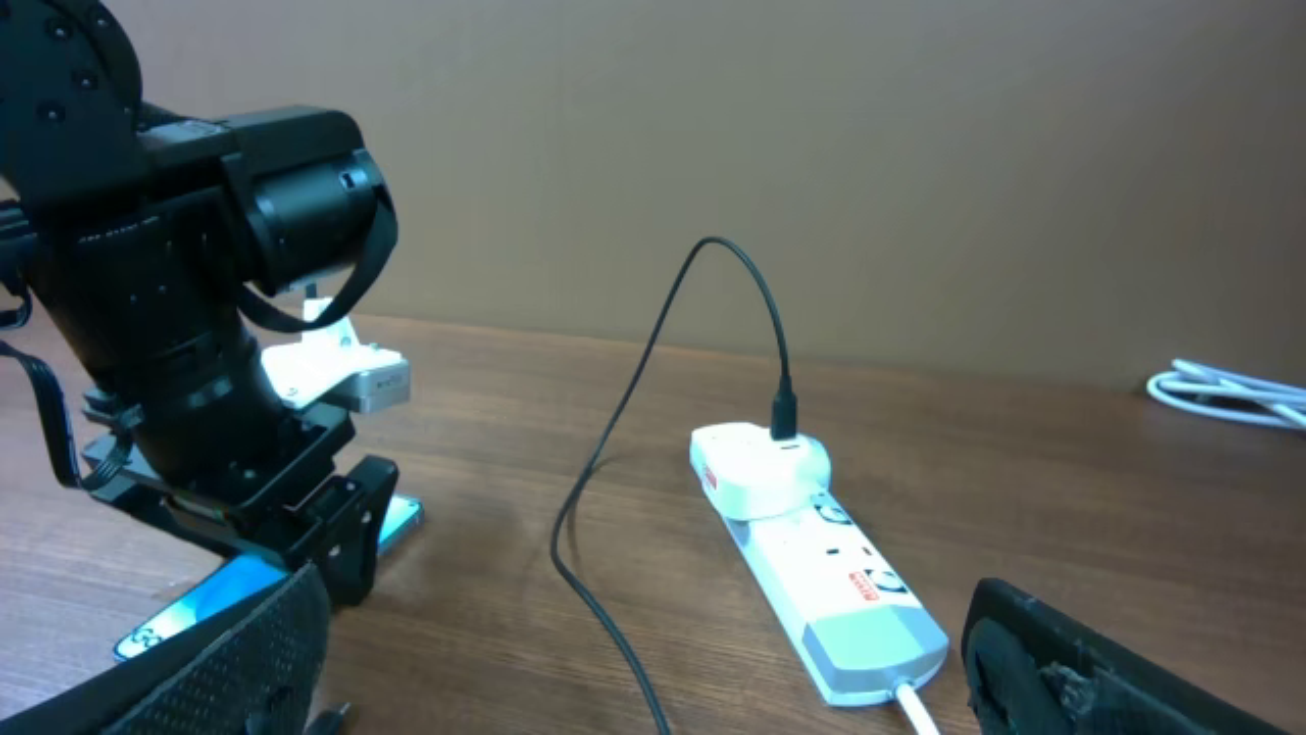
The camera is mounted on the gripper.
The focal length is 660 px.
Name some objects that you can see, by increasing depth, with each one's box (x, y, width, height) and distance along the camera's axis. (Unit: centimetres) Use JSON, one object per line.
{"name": "white power strip", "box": [690, 423, 259, 292], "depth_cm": 29.4}
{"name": "white plug adapter", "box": [692, 423, 139, 98], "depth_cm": 36.5}
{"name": "white coiled cable", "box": [1147, 359, 159, 72], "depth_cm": 54.9}

